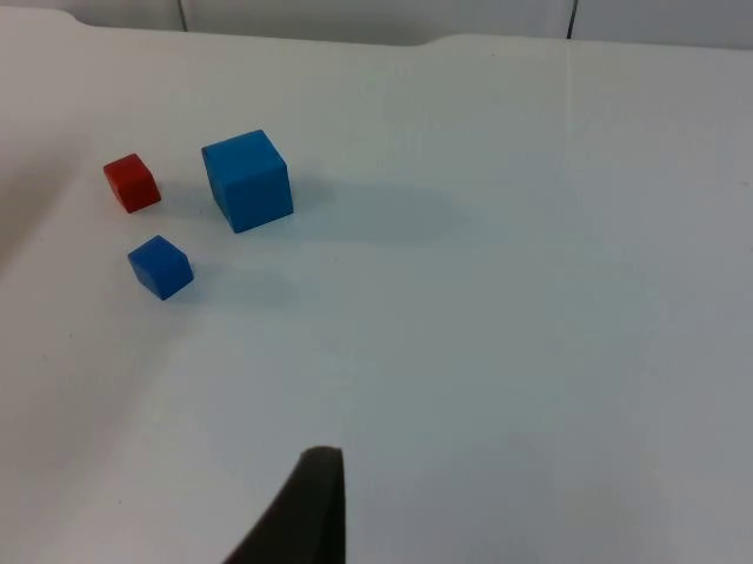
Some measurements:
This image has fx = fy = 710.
(1) Is it untrue that the blue cube seen at (247,170) is not right of the block seen at (130,176)?
Solution: yes
(2) Is the left half of the image free of the blue cube seen at (247,170)?
Solution: no
